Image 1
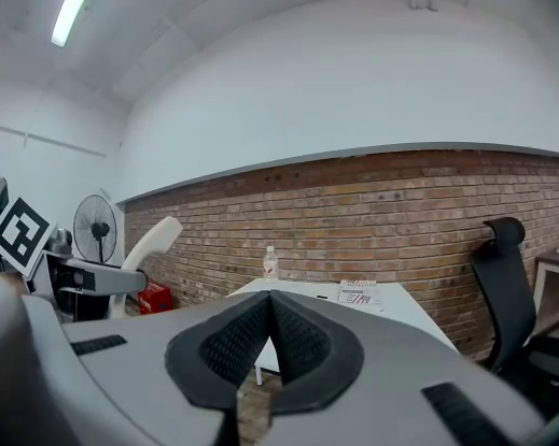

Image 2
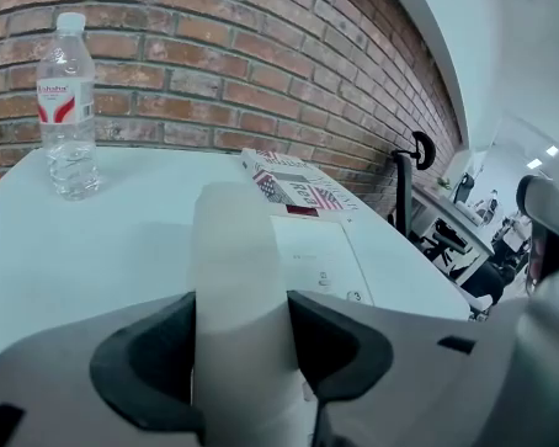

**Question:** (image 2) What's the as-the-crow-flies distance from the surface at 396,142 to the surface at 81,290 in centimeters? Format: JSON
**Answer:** {"value_cm": 123.7}

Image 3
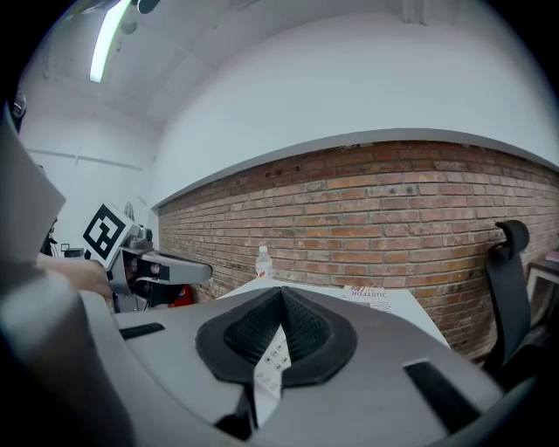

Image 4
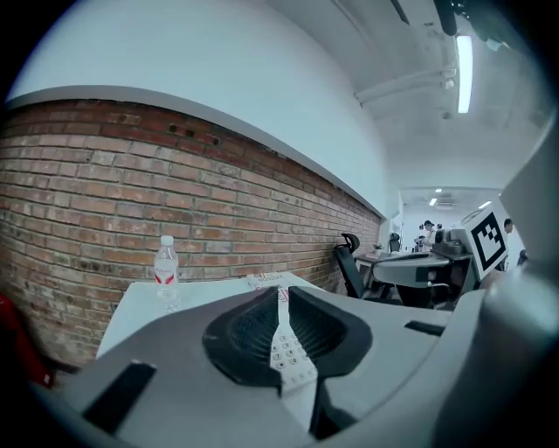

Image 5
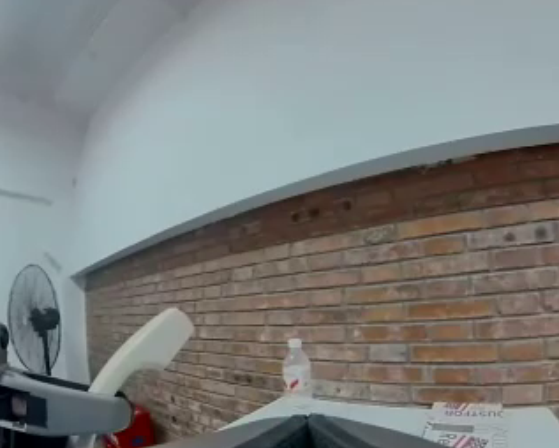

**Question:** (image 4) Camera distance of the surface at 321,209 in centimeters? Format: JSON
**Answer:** {"value_cm": 100.4}

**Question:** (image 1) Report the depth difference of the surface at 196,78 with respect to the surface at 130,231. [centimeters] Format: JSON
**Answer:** {"value_cm": -58.5}

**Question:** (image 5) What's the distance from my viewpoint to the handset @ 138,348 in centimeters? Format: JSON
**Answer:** {"value_cm": 19.3}

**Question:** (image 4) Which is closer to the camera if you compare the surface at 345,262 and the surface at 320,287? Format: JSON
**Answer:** {"value": "surface at 345,262"}

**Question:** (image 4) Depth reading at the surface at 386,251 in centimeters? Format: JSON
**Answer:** {"value_cm": 226.9}

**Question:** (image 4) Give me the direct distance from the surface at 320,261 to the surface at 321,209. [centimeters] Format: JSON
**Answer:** {"value_cm": 42.2}

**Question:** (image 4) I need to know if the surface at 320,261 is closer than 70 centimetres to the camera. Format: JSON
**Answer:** {"value": false}

